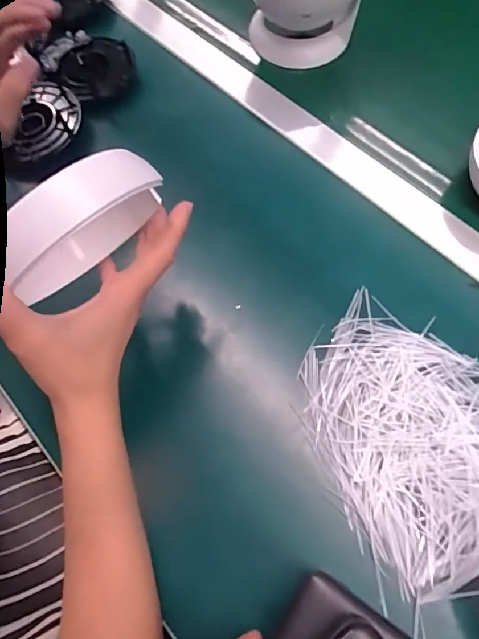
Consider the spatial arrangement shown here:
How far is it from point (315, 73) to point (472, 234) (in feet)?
0.870

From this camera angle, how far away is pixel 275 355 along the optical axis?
1.580 feet

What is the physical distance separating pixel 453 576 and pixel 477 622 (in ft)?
0.092

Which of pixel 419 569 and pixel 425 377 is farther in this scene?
pixel 425 377

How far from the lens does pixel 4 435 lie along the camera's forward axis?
0.430 m

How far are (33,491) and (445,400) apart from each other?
348mm

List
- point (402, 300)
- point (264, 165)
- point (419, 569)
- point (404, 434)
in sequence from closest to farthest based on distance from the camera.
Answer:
point (419, 569) < point (404, 434) < point (402, 300) < point (264, 165)

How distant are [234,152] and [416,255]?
22.4 cm

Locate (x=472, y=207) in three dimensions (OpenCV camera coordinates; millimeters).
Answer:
(238, -115, 445)

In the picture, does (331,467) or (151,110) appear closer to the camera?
(331,467)

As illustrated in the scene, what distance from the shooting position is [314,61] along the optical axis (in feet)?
1.576

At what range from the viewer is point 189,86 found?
0.482 meters

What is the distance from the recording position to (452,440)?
311 mm

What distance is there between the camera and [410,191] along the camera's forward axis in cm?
40.8

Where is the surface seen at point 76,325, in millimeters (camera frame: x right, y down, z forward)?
(-87, 3, 234)

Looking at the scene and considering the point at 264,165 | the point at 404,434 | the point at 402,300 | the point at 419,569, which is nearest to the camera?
the point at 419,569

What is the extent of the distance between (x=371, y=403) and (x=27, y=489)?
298 mm

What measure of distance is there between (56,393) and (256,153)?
337mm

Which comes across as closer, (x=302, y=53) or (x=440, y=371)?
(x=440, y=371)

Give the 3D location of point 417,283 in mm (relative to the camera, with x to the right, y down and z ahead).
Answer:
(159, -32, 389)

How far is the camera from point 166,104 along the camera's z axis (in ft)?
1.591

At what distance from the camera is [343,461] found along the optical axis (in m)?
0.313

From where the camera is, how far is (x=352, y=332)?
0.353 meters
